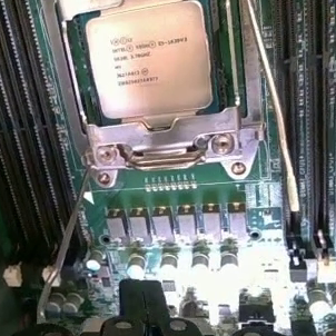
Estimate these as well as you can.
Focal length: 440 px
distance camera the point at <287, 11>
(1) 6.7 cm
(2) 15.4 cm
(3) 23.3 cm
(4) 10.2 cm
2
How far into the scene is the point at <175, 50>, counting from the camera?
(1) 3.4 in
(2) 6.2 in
2
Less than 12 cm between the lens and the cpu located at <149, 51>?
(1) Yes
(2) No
2
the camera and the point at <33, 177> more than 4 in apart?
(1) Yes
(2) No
1
